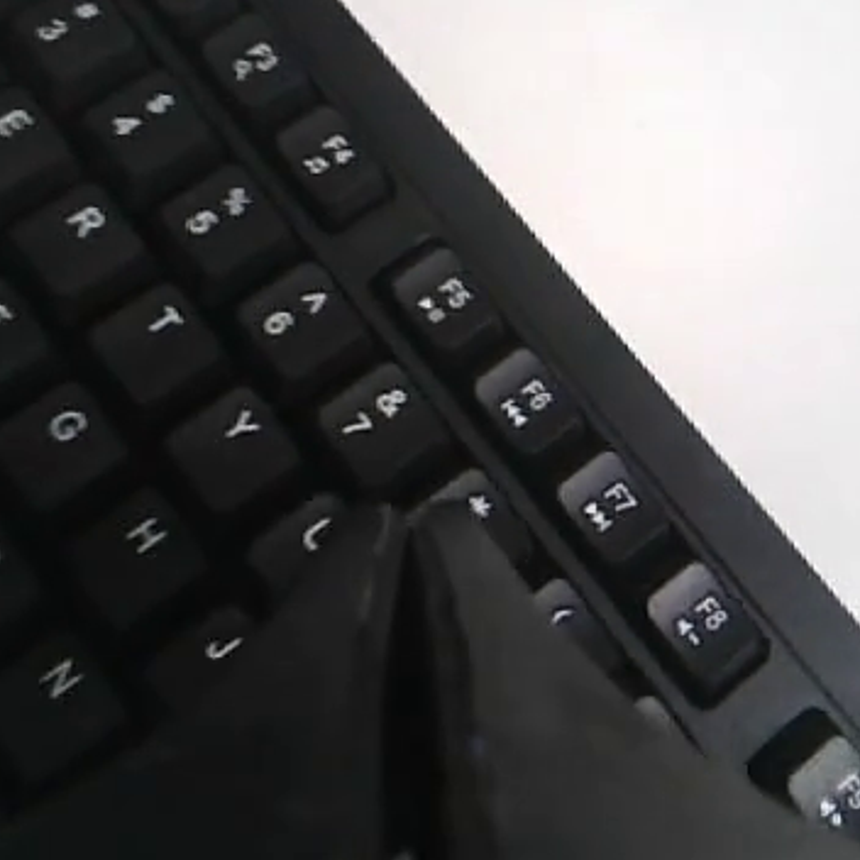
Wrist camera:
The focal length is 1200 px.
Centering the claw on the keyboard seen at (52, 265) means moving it 4.9 cm to the left and 2.0 cm up.
